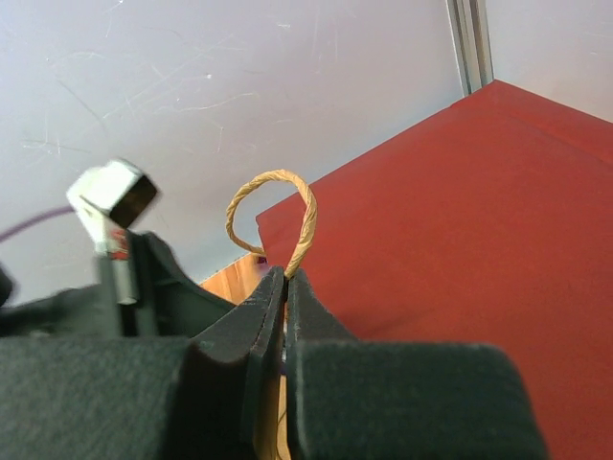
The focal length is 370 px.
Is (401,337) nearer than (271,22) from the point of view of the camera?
Yes

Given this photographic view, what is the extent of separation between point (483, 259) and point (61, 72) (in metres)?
0.446

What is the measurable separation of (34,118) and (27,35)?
0.085 meters

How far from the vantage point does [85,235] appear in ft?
1.664

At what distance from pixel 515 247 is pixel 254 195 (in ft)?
1.256

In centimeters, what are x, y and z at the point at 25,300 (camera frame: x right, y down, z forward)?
(-40.8, 10.7, 53.9)

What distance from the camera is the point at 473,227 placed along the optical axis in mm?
253

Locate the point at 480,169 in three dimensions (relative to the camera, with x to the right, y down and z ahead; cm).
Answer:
(13.6, -4.5, 28.5)

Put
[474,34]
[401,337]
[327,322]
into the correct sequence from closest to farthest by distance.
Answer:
[327,322], [401,337], [474,34]

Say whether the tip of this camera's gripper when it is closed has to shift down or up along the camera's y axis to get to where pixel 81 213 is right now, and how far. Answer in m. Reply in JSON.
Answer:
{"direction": "up", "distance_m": 0.029}

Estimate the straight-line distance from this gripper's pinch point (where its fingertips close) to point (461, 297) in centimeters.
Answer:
13.0

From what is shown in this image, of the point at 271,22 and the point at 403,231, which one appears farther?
the point at 271,22

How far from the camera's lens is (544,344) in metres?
0.192

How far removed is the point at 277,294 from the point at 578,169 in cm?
24.6

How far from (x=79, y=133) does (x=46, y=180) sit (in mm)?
76

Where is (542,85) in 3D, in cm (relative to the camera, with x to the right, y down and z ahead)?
(29.2, -17.4, 45.1)

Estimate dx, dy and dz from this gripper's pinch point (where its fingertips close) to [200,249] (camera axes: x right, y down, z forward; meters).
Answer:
(-0.153, 0.014, 0.427)

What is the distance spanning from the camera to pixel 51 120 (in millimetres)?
416

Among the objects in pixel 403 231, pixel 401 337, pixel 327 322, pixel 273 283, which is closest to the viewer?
pixel 327 322

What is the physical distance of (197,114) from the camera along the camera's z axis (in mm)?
461

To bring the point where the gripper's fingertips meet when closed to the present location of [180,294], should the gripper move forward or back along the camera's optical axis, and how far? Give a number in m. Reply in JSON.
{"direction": "forward", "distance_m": 0.098}

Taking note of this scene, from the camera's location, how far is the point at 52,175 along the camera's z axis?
1.478 ft

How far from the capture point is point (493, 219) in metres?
0.250

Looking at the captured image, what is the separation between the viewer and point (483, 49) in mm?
499

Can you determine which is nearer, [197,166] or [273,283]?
[273,283]

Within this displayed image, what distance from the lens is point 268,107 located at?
483 millimetres

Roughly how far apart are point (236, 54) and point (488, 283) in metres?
0.371
